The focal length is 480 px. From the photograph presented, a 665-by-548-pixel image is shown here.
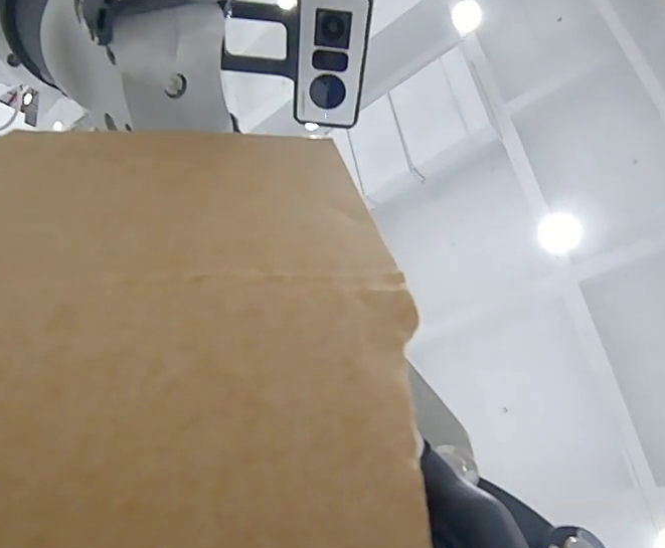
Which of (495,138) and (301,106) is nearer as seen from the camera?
(301,106)

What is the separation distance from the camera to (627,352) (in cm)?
415.5

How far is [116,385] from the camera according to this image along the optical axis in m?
0.06

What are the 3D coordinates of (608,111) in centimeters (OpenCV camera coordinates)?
(258.3, -153.1, 451.0)

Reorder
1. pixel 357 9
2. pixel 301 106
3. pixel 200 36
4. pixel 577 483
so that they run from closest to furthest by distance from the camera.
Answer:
pixel 200 36 → pixel 357 9 → pixel 301 106 → pixel 577 483

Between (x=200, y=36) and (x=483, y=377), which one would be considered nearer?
(x=200, y=36)

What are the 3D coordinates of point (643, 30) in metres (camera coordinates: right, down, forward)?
(2.864, -2.253, 4.420)

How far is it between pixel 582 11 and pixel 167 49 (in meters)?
5.81

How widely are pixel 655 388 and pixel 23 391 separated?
4.96 meters

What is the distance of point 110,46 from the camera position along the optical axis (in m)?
0.15

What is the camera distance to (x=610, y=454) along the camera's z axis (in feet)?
13.23

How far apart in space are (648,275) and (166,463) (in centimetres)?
499.8

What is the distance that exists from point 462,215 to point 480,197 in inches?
10.18

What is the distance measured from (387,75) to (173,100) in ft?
20.53

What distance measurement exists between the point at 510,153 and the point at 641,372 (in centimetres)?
243.1

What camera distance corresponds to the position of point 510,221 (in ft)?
15.97

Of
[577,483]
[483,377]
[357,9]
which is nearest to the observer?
[357,9]

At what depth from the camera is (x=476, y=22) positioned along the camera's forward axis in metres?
5.37

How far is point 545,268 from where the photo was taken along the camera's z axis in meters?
4.60

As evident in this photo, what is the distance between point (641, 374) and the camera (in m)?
4.07

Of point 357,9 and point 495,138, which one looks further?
point 495,138

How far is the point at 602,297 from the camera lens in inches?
170.92

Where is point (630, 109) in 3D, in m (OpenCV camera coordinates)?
(2.737, -1.522, 4.407)
